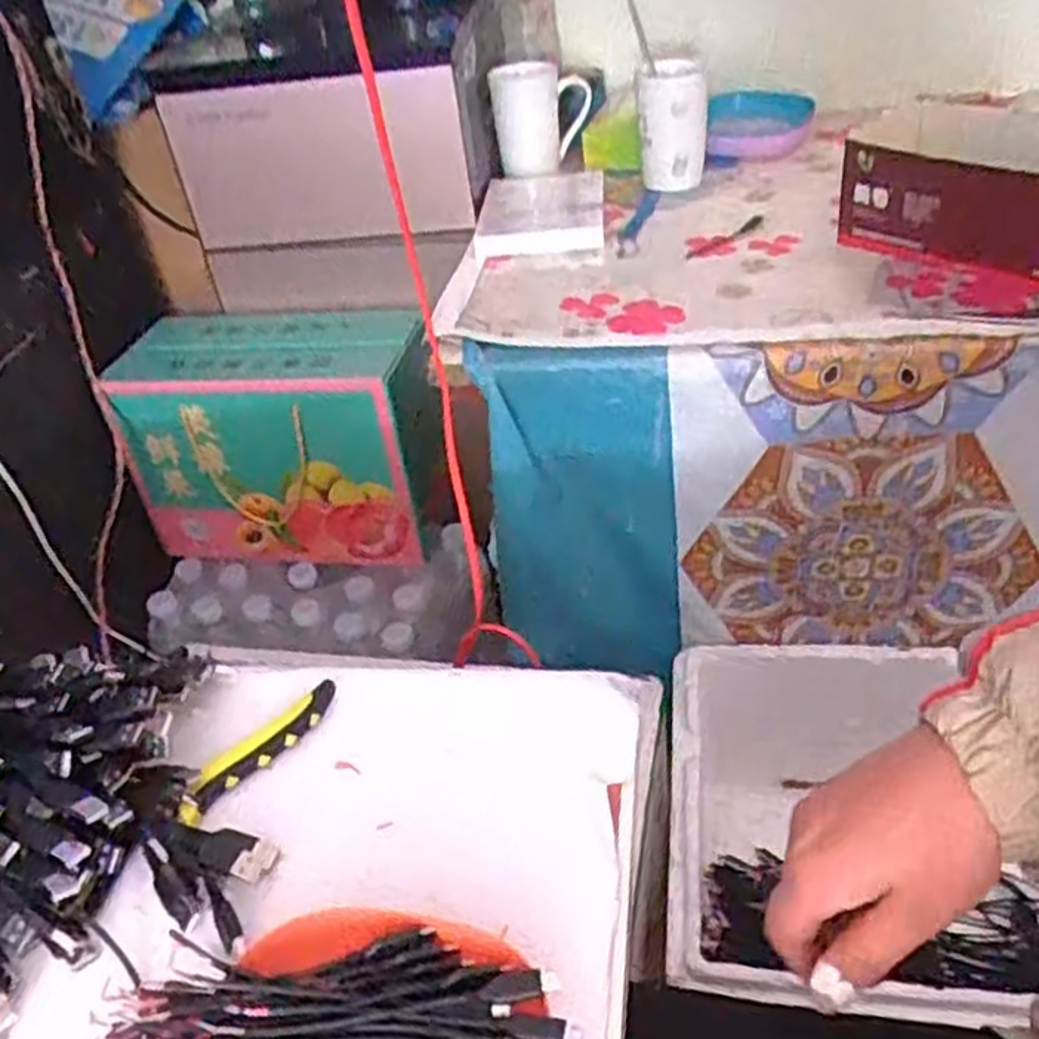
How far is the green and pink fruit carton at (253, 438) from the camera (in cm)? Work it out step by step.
Opposite edges: (123, 438), (443, 438)
Physical span ≈ 36.0 cm
Apparent span = 443 − 123 = 320 px
Focal length ≈ 980 px
Depth = focal length × physical span ÷ apparent span = 980 × 36.0 ÷ 320 = 110.2 cm
